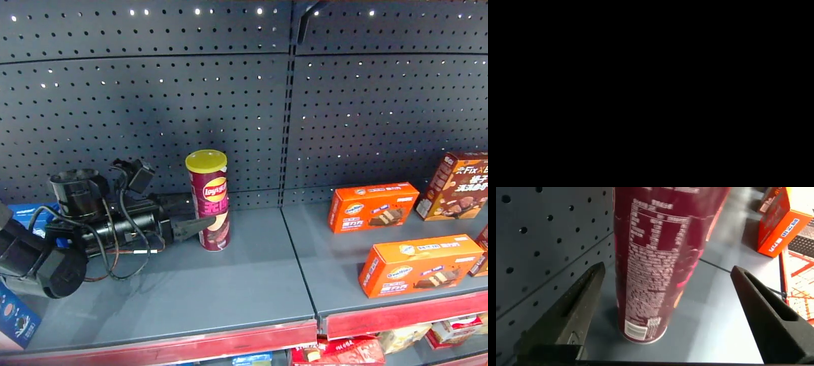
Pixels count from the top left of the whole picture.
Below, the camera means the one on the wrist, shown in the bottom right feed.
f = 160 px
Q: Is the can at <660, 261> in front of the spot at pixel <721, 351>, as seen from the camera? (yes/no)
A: Yes
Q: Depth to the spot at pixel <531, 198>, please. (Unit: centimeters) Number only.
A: 12.5
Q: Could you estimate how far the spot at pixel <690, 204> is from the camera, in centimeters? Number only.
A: 7.4
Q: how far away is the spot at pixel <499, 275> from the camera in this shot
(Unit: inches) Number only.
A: 5.1
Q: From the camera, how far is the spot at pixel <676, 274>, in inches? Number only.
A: 4.4
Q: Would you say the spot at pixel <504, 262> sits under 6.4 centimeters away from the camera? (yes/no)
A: No
